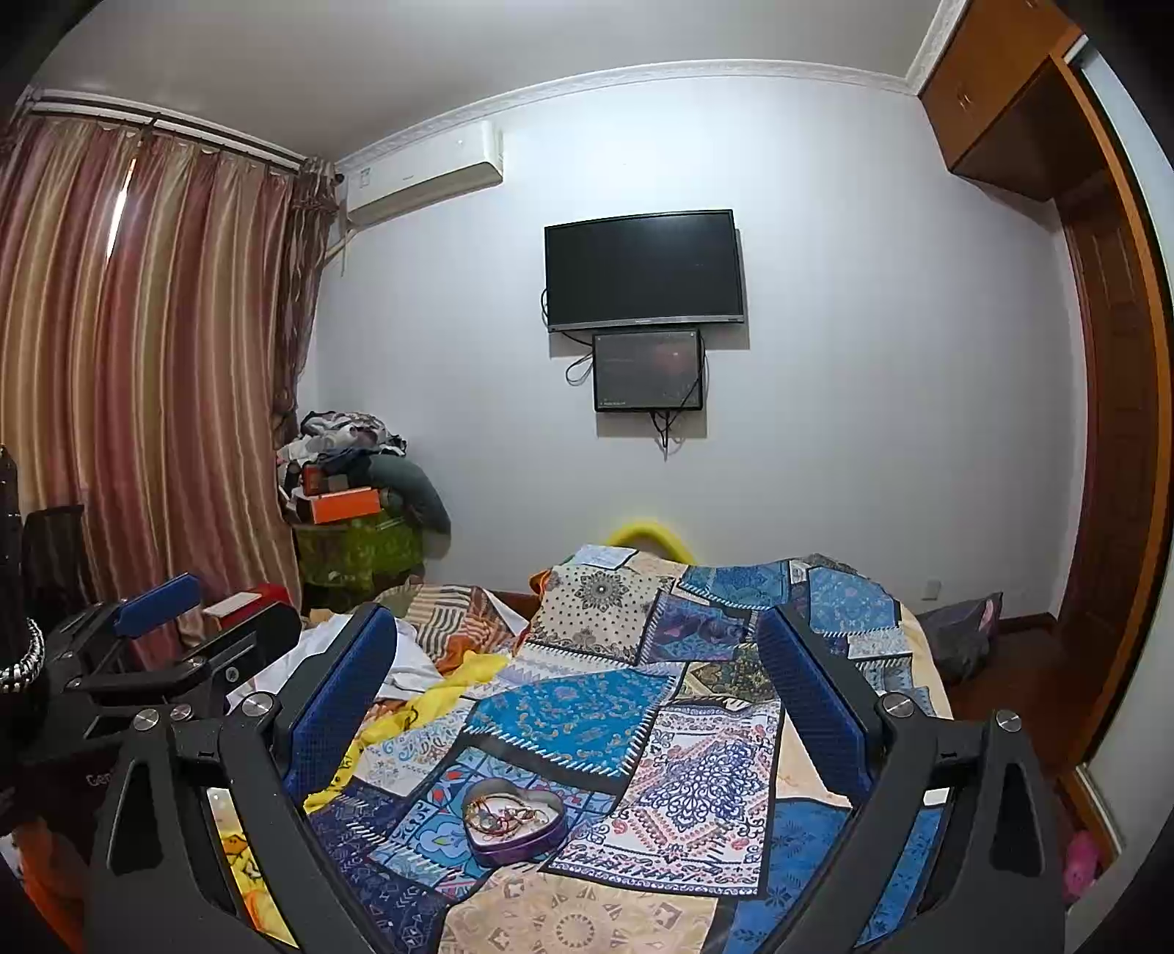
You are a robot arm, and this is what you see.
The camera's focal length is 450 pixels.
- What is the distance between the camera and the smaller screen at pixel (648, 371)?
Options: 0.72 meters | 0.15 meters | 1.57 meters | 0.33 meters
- 1.57 meters
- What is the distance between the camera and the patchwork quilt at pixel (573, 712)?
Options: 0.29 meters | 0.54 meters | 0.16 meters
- 0.54 meters
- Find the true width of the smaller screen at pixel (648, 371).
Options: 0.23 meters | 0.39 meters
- 0.39 meters
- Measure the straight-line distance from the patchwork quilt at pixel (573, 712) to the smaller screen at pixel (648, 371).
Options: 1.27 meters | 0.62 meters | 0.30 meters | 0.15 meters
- 1.27 meters
